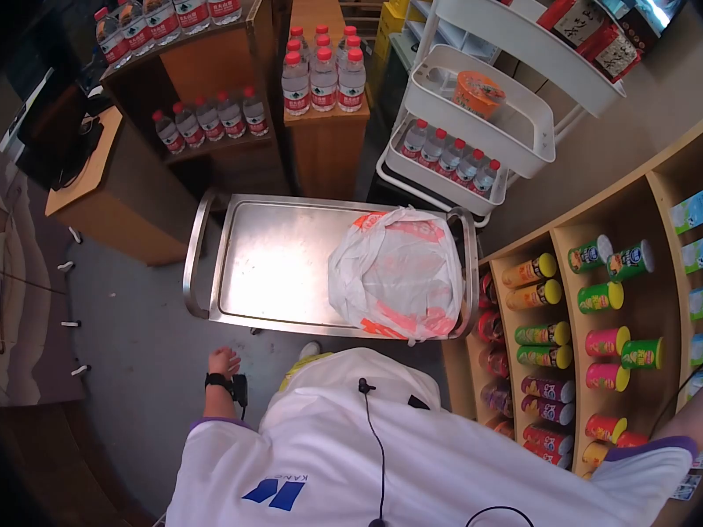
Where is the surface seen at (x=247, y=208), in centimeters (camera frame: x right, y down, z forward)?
(-32.5, -16.7, 78.2)

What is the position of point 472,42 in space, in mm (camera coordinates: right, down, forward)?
(457, -869, 704)

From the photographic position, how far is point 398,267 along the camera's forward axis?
0.76 meters

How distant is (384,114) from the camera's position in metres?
0.75

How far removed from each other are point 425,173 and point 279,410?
2.389 ft

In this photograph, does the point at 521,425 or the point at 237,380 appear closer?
the point at 237,380

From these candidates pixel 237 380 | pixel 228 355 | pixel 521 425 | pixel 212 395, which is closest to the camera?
pixel 212 395

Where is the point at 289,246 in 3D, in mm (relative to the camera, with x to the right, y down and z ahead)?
(-179, -47, 758)

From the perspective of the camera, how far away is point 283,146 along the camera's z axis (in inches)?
30.12

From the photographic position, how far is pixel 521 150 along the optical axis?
0.54 meters

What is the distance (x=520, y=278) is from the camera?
70.4 cm

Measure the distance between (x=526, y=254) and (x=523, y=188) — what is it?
52.2 centimetres

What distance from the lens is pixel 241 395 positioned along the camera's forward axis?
0.48 meters

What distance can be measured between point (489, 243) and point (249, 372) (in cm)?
162.6

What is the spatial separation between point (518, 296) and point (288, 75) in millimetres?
864

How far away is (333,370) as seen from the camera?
434 millimetres

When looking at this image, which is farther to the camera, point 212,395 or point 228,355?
point 228,355

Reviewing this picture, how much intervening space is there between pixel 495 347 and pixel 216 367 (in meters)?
0.98

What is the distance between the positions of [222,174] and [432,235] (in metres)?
1.03

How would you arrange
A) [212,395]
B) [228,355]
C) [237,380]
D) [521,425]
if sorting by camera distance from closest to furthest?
[212,395], [237,380], [228,355], [521,425]

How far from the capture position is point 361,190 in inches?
39.63

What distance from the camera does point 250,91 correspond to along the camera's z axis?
0.54 m
